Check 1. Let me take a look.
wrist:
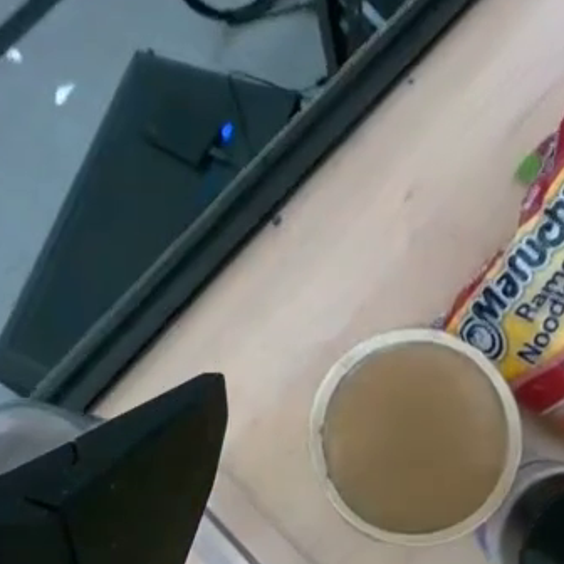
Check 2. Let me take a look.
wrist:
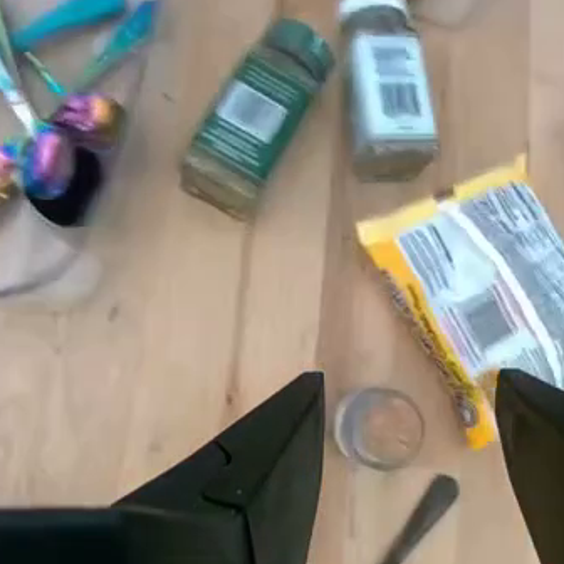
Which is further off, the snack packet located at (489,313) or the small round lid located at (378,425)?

snack packet

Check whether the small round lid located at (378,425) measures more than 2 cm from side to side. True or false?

true

